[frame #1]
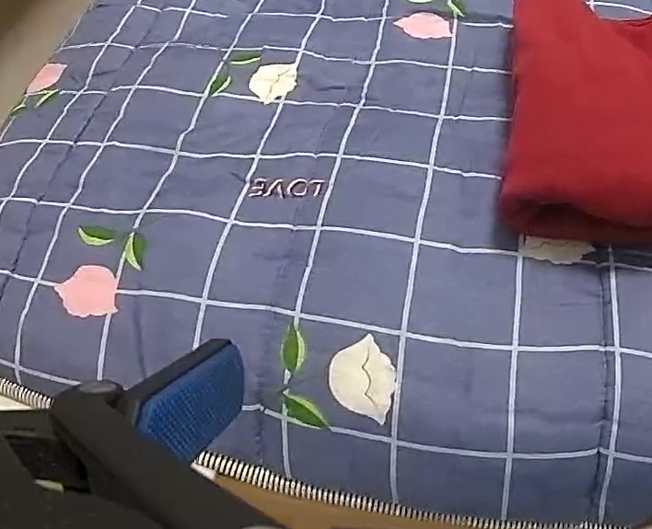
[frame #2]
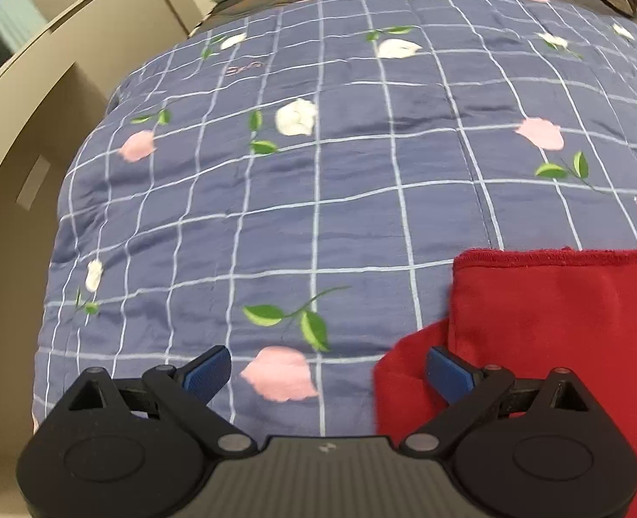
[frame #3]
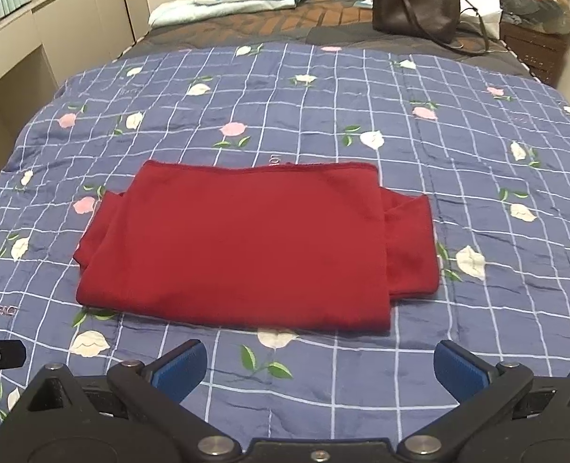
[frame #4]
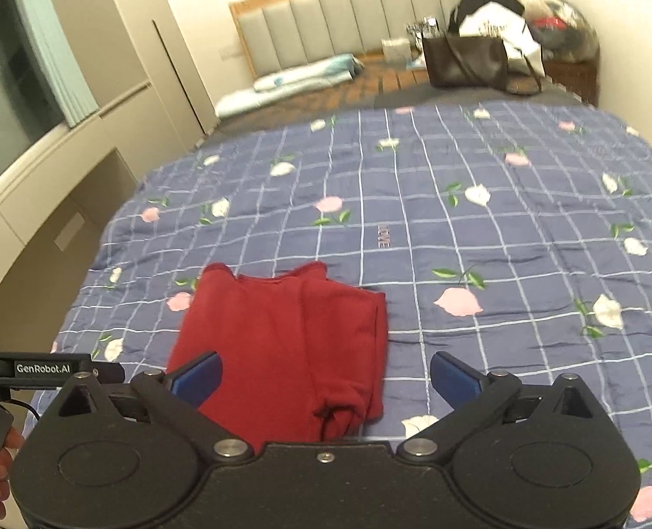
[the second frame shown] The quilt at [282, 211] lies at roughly 11.0 inches from the camera.
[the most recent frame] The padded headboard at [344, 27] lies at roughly 57.0 inches from the camera.
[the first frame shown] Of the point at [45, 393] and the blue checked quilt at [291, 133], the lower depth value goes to the point at [45, 393].
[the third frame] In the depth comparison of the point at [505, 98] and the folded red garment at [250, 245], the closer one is the folded red garment at [250, 245].
